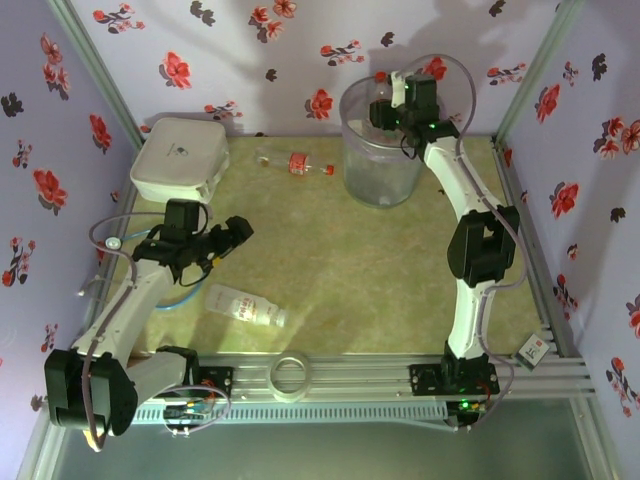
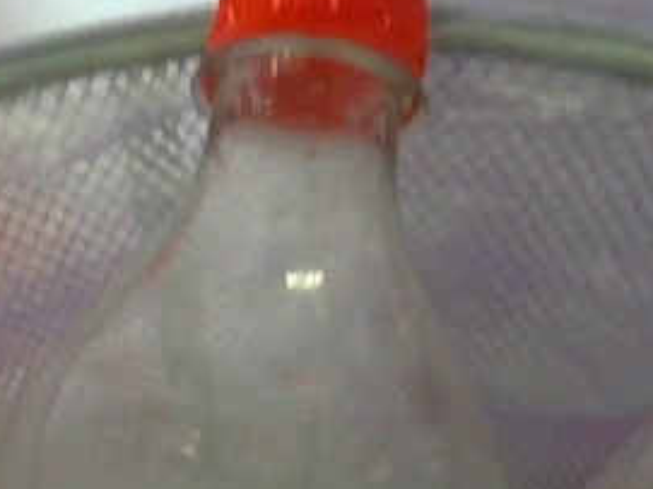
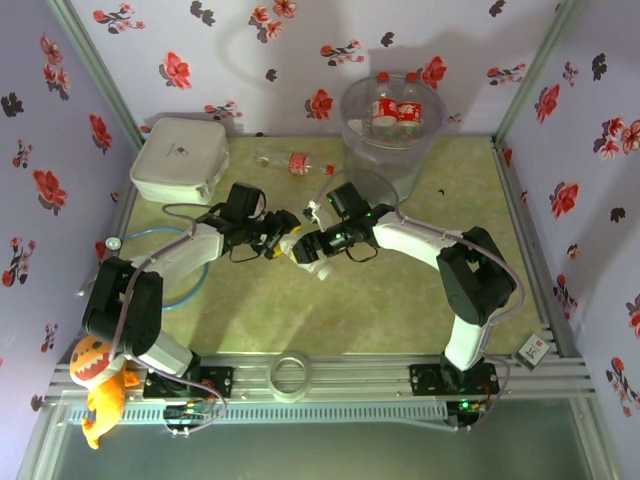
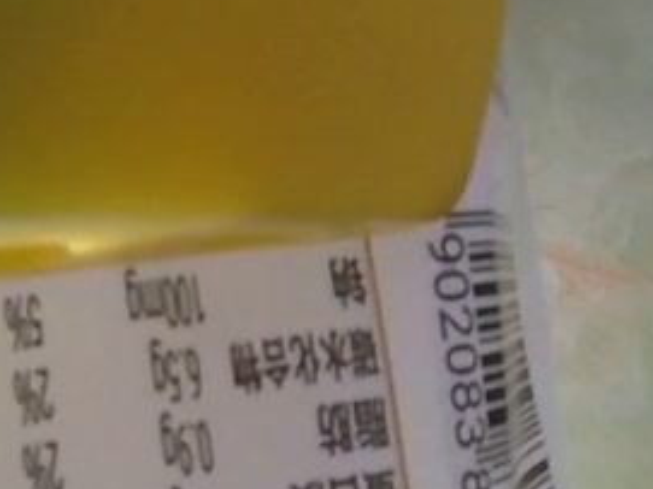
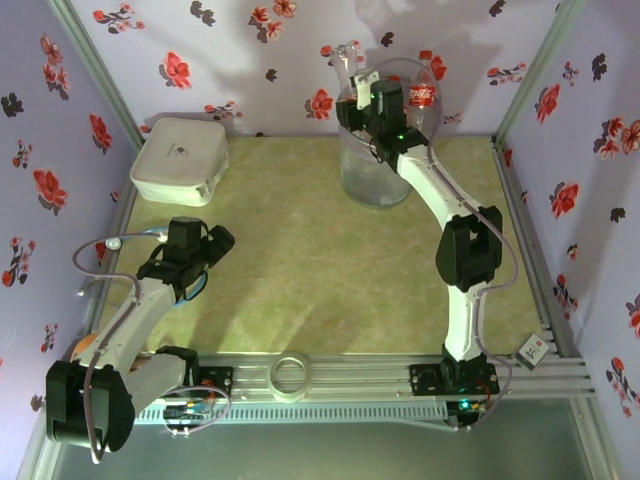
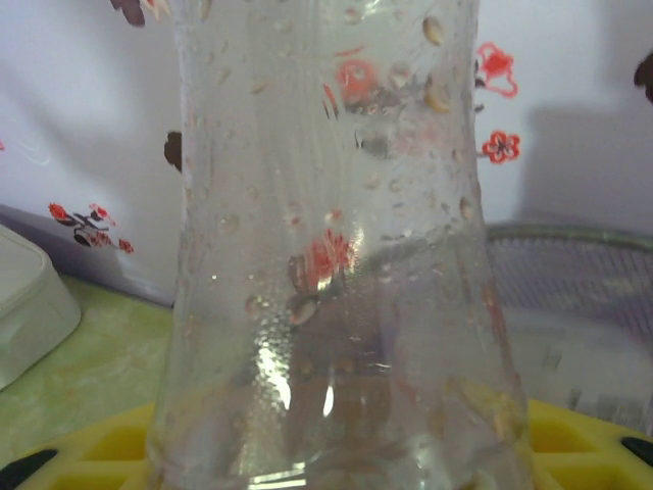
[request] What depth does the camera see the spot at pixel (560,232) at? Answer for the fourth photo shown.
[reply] 17.9 cm
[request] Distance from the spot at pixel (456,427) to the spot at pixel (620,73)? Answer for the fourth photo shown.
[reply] 13.5 cm
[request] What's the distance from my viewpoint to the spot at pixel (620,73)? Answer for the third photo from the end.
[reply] 17.8 cm
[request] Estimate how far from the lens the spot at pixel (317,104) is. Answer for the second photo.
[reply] 11.8 cm
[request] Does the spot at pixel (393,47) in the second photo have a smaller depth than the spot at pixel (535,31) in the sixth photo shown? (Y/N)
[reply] Y
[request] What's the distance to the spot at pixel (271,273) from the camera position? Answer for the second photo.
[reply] 11.1 cm
